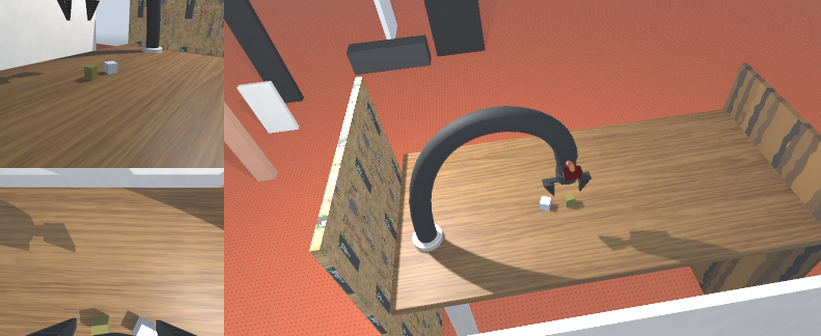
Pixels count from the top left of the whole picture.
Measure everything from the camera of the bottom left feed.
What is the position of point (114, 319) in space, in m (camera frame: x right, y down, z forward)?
(0.005, 0.127, 0.275)

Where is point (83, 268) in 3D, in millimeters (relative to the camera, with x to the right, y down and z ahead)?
(-56, 32, 281)

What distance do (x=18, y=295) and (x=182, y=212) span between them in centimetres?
35.9

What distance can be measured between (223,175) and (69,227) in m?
0.762

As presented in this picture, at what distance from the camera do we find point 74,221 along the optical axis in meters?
0.283

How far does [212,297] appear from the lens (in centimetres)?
26.5

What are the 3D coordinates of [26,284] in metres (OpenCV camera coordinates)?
(-0.168, 0.062, 0.287)

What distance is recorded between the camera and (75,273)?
281 mm

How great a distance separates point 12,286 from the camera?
0.289 m

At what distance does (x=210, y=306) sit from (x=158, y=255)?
0.435 ft

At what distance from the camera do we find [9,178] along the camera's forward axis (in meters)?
0.733

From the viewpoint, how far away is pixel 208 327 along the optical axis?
26.5cm

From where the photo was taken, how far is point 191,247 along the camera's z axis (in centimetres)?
26.9

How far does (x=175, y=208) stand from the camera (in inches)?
10.69

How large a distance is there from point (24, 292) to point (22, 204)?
0.574 ft

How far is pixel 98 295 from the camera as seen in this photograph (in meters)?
0.278
